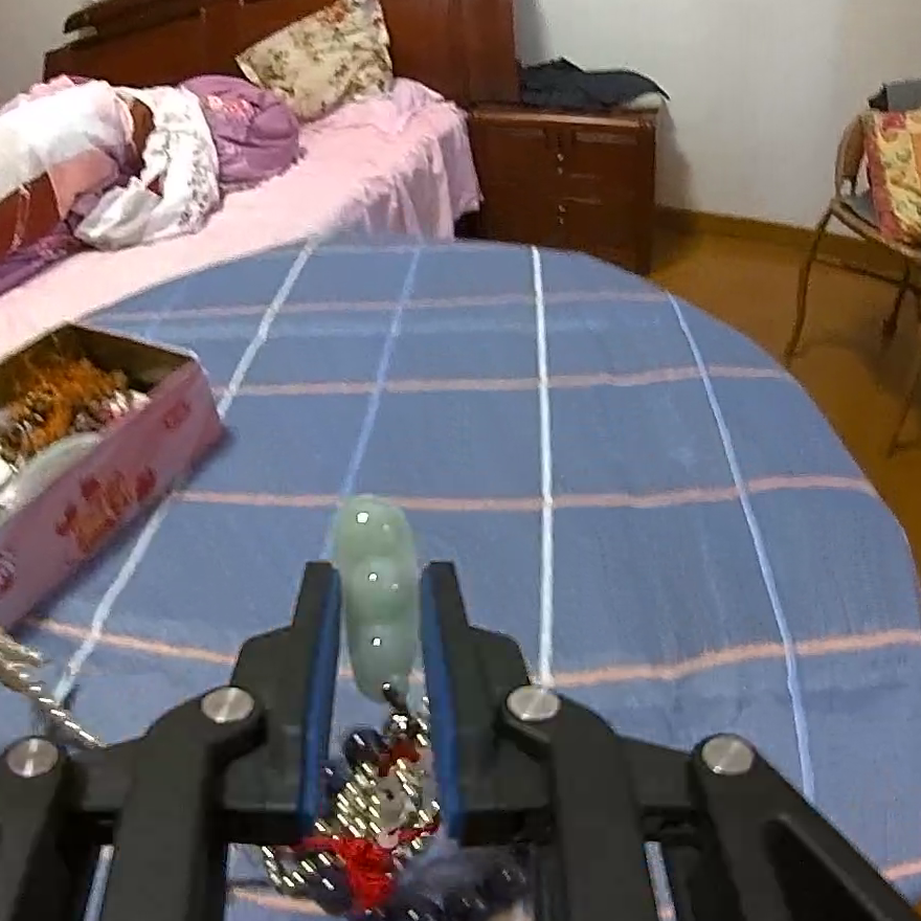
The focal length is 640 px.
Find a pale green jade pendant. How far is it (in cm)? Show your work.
Pixel: (377, 596)
Edges: (375, 497), (377, 701)
Span in pixels = √((377 - 375)² + (701 - 497)²) = 204 px
True span ≈ 4.0 cm
Depth = focal length × true span / span in pixels = 640 × 4.0 / 204 = 12.5 cm
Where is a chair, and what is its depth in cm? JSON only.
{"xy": [850, 209], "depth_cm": 99.9}
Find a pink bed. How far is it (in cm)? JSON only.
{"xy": [76, 229], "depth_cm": 108.4}
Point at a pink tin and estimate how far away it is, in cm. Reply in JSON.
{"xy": [97, 501], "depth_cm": 28.1}
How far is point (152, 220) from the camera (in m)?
1.07
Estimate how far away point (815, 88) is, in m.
1.44
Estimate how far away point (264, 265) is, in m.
0.50
